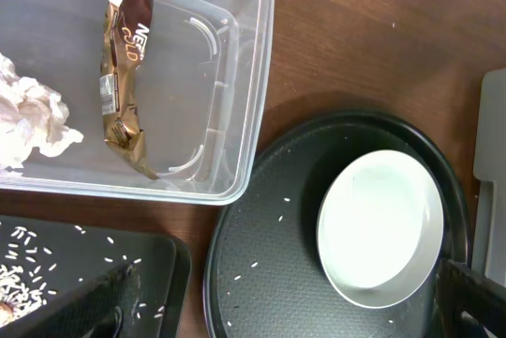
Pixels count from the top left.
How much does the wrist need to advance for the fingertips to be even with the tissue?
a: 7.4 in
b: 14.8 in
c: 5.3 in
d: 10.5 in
c
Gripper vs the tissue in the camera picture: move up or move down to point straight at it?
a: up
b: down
a
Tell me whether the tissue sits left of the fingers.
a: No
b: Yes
b
